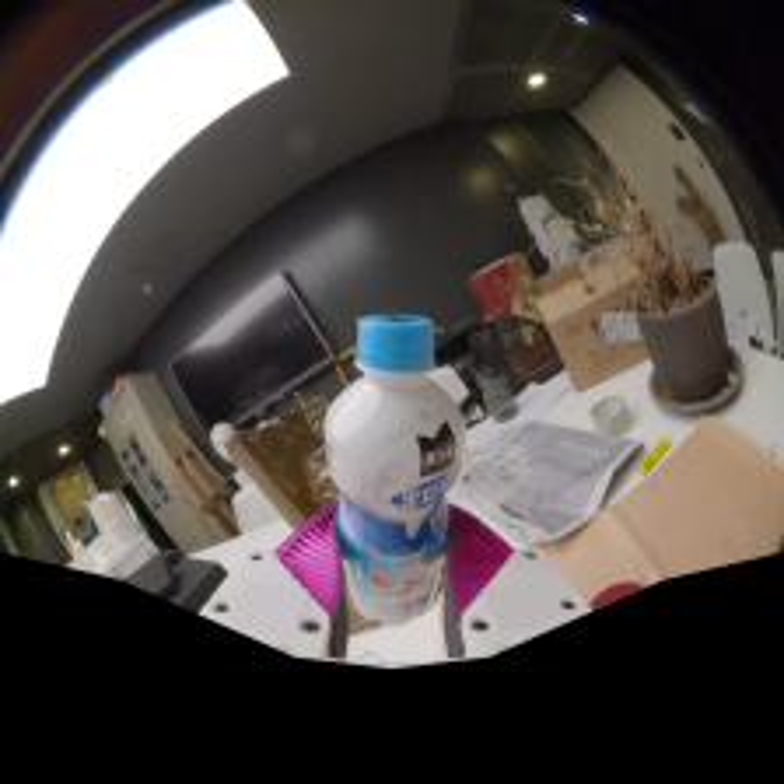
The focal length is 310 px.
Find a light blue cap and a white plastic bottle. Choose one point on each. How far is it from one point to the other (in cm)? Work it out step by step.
Light blue cap: at (397, 344), depth ~ 8.9 cm
White plastic bottle: at (393, 474), depth ~ 9.0 cm
Offset across the image ~ 3.9 cm
Depth offset = 9.0 - 8.9 = 0.1 cm
Straight-line distance = sqrt(offset across the image**2 + depth offset**2) = sqrt(3.9**2 + 0.1**2) = 3.9 cm
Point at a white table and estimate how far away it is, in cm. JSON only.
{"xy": [628, 474], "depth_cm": 38.6}
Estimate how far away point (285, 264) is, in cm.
232.8
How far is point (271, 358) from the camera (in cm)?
239.4
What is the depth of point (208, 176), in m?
1.279
